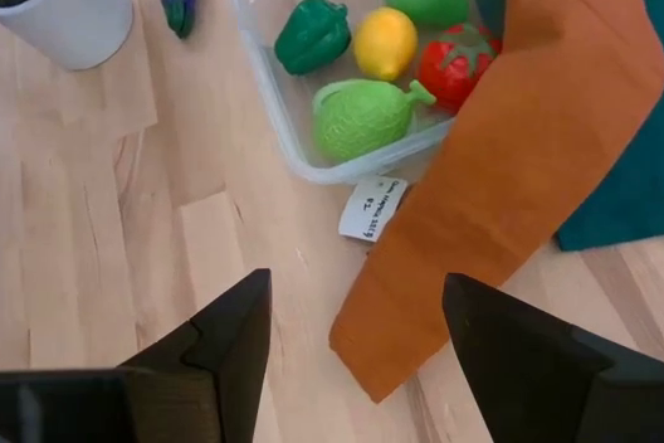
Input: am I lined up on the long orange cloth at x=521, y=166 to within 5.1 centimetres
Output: No.
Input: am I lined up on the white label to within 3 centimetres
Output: No.
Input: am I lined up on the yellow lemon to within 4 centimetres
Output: No.
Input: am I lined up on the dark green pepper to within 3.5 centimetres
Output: No.
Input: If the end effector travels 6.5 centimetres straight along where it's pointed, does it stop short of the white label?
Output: Yes.
